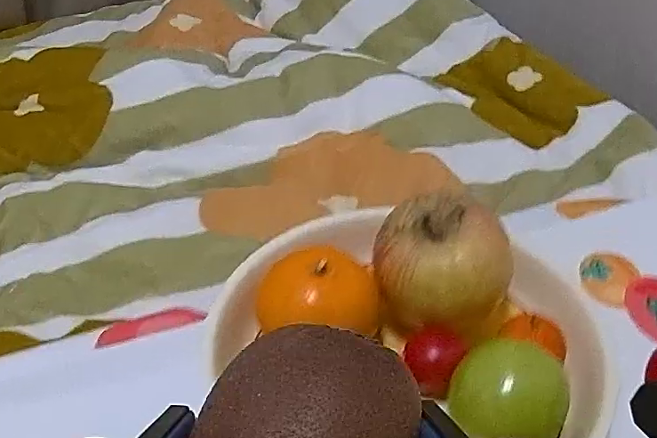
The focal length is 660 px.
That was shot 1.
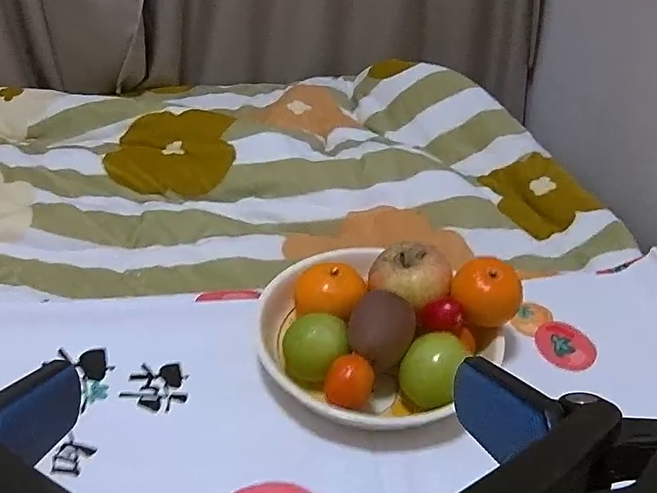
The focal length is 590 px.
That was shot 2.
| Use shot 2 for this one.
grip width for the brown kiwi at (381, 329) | 47 mm. |
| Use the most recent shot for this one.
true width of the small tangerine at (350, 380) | 33 mm. |
